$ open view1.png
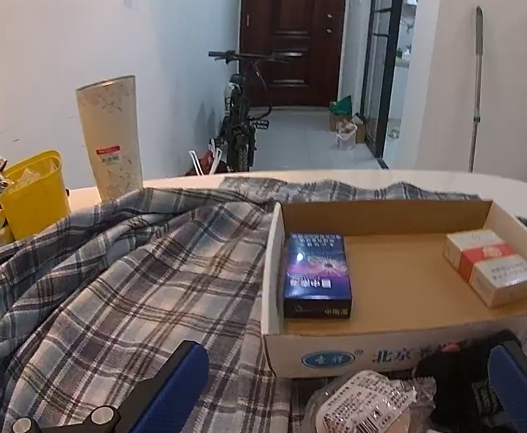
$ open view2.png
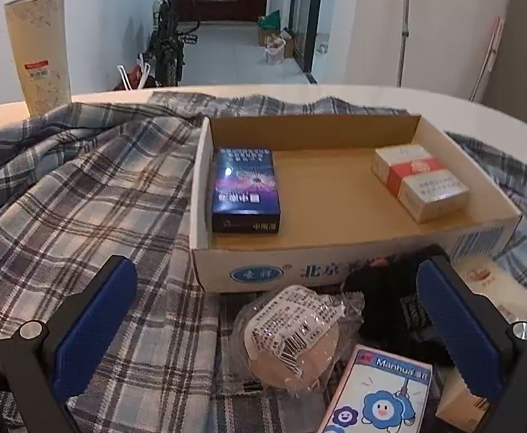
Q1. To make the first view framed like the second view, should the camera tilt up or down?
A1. down

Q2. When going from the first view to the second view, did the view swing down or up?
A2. down

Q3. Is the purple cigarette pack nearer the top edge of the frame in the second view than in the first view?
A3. yes

